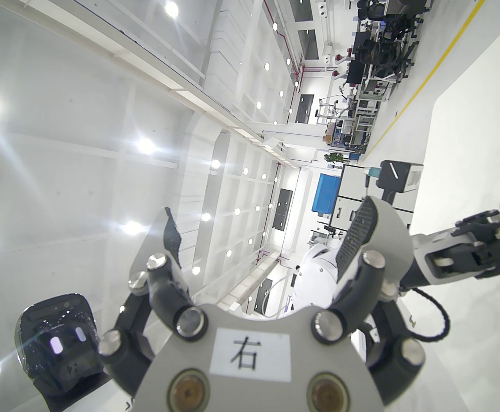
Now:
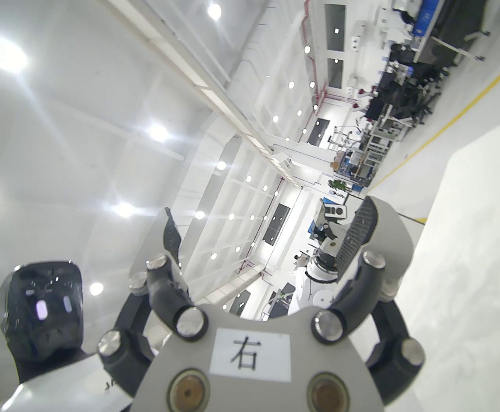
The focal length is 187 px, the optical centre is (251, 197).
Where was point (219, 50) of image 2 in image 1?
[186, 48]
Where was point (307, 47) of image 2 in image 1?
[274, 24]
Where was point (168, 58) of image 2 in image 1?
[137, 68]
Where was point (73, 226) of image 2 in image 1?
[86, 255]
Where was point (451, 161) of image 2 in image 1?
[435, 107]
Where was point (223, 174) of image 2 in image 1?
[219, 172]
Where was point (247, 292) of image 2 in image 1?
[268, 280]
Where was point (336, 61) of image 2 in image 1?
[307, 31]
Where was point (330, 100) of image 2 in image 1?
[310, 73]
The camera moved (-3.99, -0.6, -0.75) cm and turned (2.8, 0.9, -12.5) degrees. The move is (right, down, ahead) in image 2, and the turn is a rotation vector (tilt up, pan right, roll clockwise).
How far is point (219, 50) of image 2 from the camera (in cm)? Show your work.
Same point in image 1: (186, 48)
Lens distortion: too large to triangulate
Depth by eye ≈ 350.2 cm
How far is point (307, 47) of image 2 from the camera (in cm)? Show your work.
Same point in image 1: (274, 24)
Lens distortion: too large to triangulate
Depth by eye ≈ 522.9 cm
